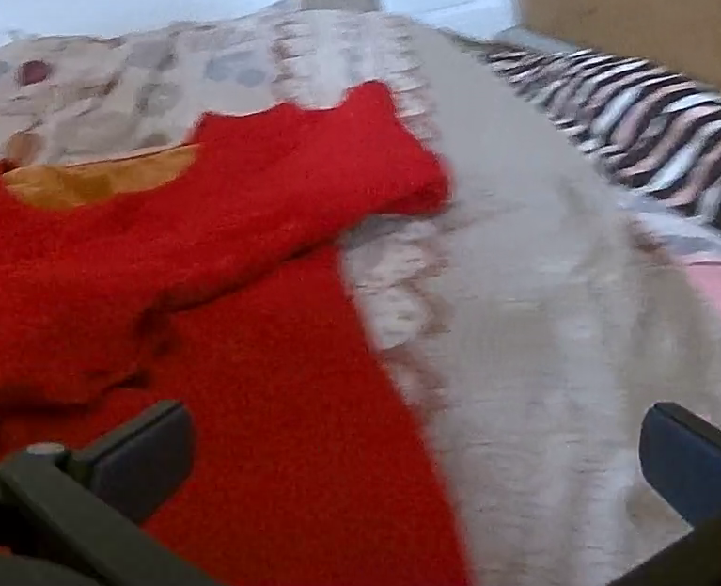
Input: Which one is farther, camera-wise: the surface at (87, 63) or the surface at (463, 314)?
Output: The surface at (87, 63) is the farther one.
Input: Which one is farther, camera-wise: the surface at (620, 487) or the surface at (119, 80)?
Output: The surface at (119, 80) is the farther one.
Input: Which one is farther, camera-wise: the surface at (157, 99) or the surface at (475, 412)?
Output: The surface at (157, 99) is the farther one.
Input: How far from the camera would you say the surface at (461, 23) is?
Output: Roughly 149.8 centimeters from the viewpoint.
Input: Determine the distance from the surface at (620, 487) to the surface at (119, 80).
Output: My estimate is 63.7 centimeters.
